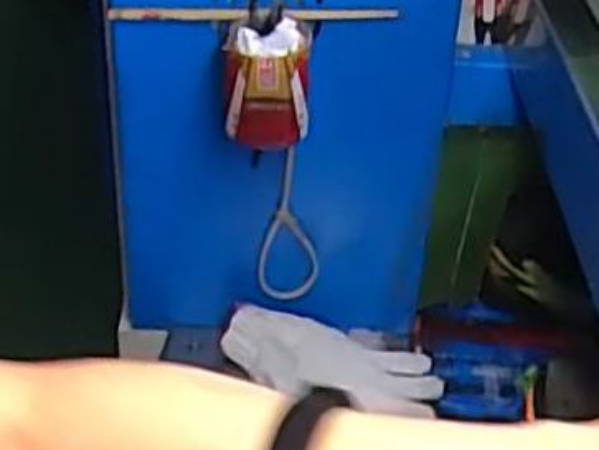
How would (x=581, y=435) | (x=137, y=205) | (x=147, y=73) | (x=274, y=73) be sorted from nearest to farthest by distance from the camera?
(x=581, y=435)
(x=274, y=73)
(x=147, y=73)
(x=137, y=205)

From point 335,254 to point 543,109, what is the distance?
28.5 centimetres

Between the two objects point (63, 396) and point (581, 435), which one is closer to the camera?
point (581, 435)

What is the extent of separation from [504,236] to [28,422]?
701 millimetres

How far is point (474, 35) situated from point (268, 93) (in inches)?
7.78

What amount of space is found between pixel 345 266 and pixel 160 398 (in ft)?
2.094

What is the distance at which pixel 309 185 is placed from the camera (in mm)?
1002

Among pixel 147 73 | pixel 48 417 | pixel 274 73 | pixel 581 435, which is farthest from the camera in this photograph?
pixel 147 73

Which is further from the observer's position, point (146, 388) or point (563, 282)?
point (563, 282)

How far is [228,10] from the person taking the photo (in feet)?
2.595

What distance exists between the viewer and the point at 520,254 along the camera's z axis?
1.012 meters

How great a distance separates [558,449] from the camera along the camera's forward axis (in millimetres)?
343

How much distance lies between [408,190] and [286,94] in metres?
0.234

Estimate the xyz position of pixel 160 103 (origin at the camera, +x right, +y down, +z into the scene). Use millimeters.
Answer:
(-118, -104, 855)

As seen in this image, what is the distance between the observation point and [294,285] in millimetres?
948

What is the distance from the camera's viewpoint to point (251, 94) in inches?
30.07

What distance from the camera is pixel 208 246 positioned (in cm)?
94.6

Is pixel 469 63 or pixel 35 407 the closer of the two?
pixel 35 407

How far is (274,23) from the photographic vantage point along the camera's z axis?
784mm

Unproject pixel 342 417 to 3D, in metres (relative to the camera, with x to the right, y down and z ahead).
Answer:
(0.016, 0.071, 0.370)

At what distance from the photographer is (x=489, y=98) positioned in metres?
0.841

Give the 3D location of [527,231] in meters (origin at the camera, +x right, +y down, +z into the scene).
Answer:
(0.223, 0.006, 0.989)

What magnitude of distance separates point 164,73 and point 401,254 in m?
0.308
